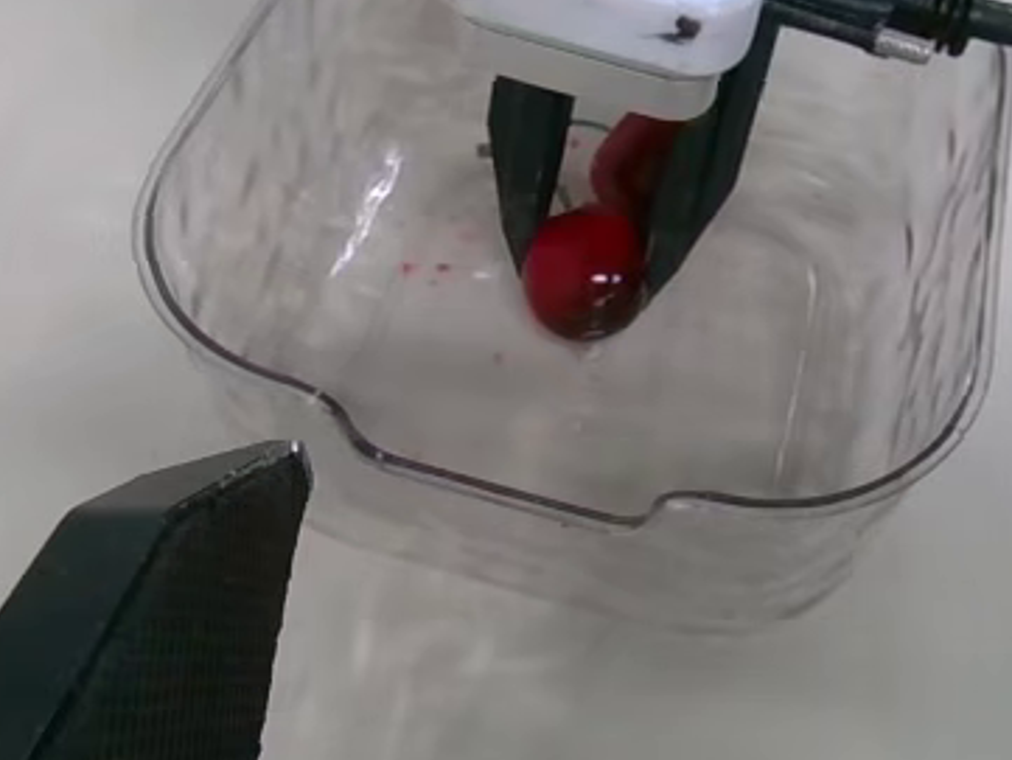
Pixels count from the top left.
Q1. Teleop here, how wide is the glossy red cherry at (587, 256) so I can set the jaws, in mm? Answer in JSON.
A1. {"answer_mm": 28}

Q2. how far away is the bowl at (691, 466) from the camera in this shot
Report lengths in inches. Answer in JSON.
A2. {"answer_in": 9.9}

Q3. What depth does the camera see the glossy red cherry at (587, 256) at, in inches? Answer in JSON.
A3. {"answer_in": 9.7}

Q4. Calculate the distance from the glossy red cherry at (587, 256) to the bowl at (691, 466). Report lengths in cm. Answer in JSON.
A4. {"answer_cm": 5.3}

